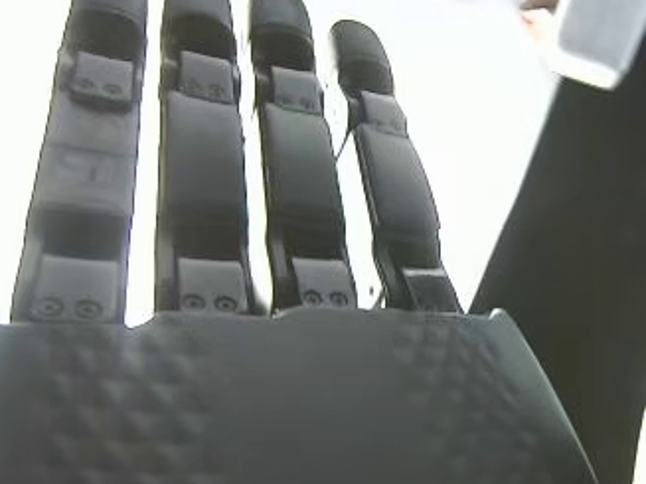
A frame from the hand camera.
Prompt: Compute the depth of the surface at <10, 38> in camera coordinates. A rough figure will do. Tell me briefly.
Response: From the lens, the surface at <10, 38> is about 40 cm away.

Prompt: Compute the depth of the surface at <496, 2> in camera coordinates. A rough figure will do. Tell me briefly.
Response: From the lens, the surface at <496, 2> is about 56 cm away.

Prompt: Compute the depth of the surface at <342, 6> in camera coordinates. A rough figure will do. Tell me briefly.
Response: From the lens, the surface at <342, 6> is about 49 cm away.

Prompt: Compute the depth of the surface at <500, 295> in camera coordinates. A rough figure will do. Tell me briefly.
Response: From the lens, the surface at <500, 295> is about 74 cm away.

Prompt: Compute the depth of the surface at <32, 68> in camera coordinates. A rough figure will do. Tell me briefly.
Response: From the lens, the surface at <32, 68> is about 41 cm away.

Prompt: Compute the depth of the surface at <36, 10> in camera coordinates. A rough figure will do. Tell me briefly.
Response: From the lens, the surface at <36, 10> is about 40 cm away.

